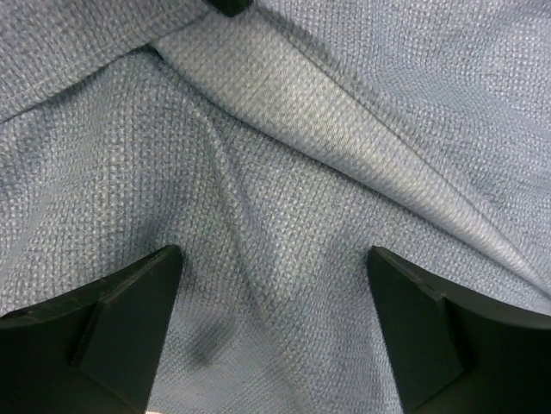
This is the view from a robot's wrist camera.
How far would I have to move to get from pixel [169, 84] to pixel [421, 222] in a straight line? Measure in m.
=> I get 0.123 m.
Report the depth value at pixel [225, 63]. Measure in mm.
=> About 123 mm.
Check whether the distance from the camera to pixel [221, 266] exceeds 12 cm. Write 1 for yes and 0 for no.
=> 1
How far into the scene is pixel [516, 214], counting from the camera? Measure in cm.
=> The camera is 16.1 cm from pixel [516, 214].
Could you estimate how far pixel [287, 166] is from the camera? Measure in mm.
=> That's 143 mm.
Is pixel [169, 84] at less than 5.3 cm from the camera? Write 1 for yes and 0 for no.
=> 0
